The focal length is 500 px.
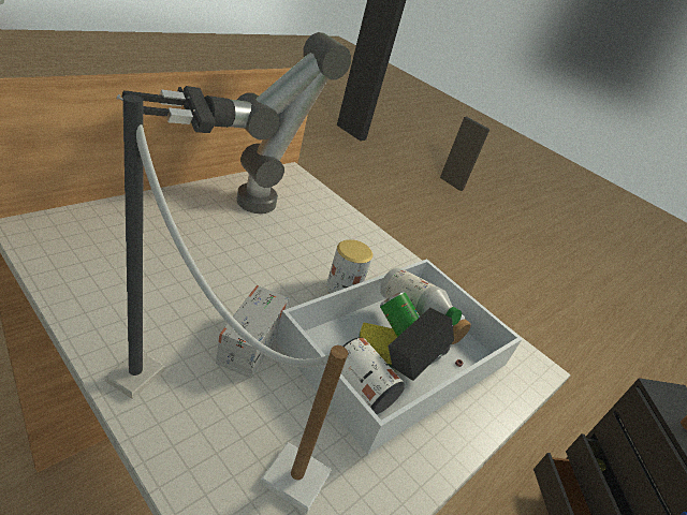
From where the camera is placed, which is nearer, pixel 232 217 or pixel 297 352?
pixel 297 352

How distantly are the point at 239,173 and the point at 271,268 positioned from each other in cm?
39.6

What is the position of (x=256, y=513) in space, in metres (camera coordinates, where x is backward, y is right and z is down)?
(-0.662, -0.115, 0.337)

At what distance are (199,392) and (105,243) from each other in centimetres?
40.9

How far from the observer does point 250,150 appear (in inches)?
45.99

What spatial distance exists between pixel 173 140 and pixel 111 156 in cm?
14.3

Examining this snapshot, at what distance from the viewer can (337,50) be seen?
1060 mm

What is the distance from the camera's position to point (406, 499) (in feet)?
2.387

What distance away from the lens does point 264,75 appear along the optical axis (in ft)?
3.998

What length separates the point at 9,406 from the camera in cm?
163.8

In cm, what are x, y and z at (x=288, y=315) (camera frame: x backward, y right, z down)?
(-85.8, -9.4, 10.0)

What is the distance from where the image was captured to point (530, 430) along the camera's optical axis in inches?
81.87

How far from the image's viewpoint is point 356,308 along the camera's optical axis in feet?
3.330

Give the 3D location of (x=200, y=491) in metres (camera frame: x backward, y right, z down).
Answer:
(-0.667, -0.190, 0.311)

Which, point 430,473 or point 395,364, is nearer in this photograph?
point 430,473

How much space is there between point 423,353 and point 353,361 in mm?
115

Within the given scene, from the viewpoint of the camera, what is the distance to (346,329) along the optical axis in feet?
3.177

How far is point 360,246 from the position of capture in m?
1.012

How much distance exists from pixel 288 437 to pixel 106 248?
1.751 feet

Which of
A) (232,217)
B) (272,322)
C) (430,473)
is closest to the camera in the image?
(430,473)

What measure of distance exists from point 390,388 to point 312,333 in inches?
8.34

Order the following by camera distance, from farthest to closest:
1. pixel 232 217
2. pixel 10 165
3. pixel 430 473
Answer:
1. pixel 232 217
2. pixel 10 165
3. pixel 430 473
